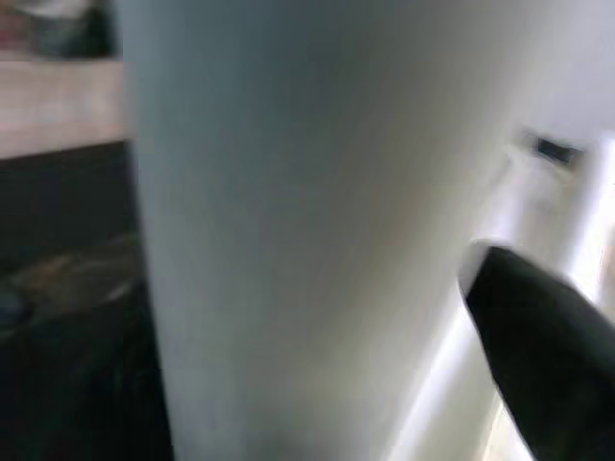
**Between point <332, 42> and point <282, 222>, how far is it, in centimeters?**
Approximately 2.3 cm.

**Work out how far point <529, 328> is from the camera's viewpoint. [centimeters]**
Approximately 7.1 cm.

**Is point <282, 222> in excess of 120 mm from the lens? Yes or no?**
No.

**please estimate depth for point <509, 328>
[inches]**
Approximately 2.9 in.

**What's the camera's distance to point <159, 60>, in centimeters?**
Approximately 3.8 cm.

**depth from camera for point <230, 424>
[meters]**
Approximately 0.066 m.

